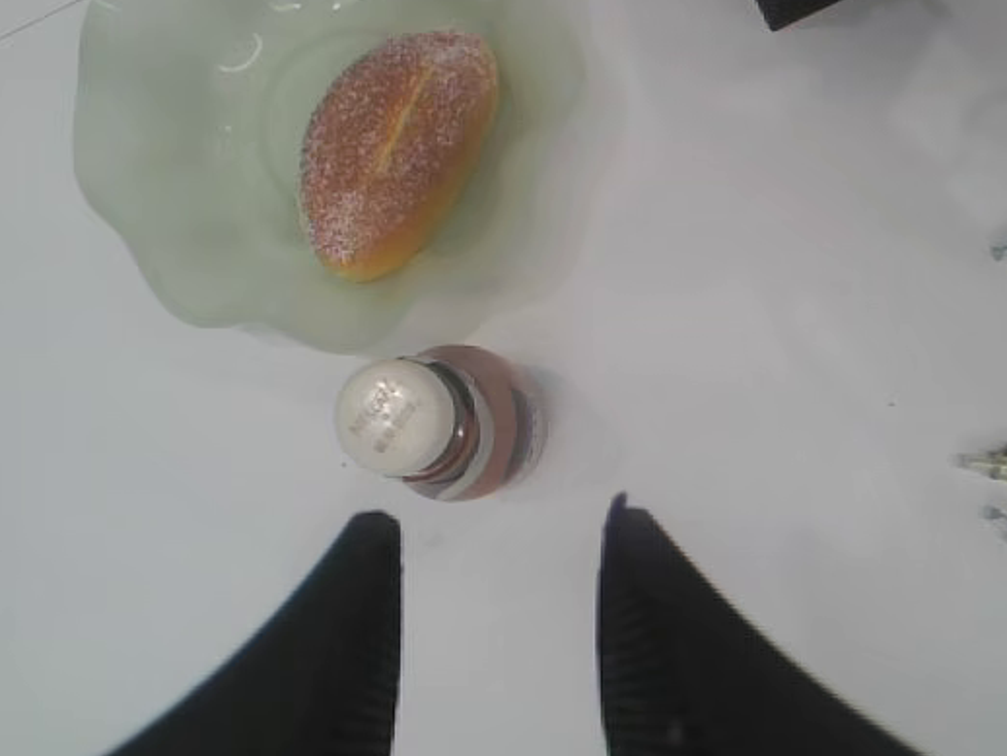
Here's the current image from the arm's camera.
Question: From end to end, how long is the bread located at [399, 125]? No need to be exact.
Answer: 0.11 metres

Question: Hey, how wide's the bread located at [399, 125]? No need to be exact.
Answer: 0.07 metres

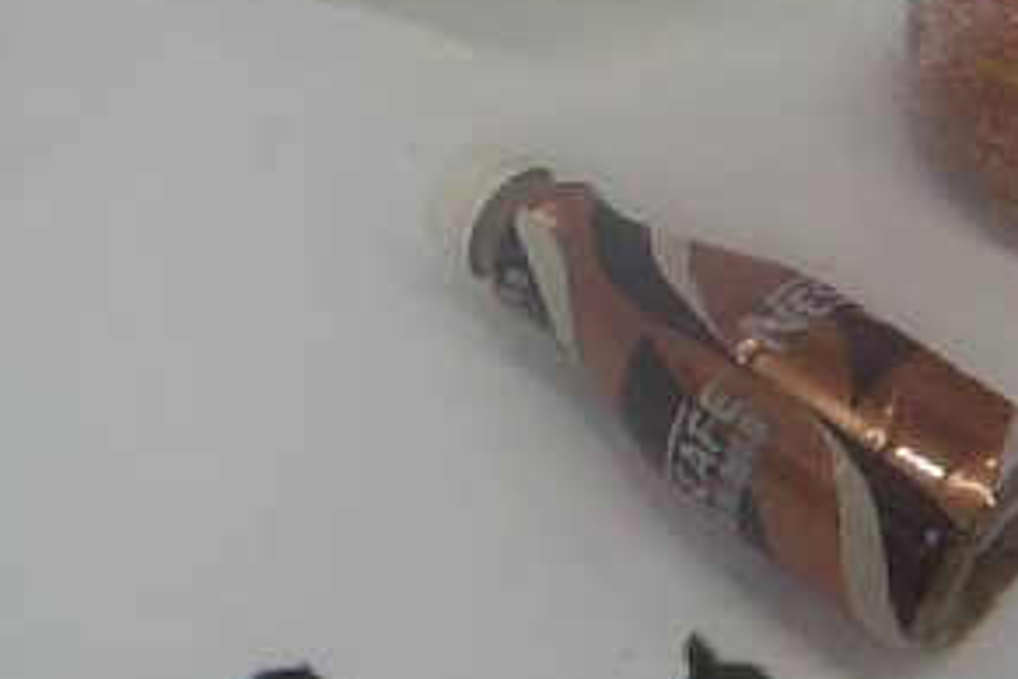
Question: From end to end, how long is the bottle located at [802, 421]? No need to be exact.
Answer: 0.17 metres

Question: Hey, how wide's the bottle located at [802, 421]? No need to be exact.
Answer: 0.06 metres

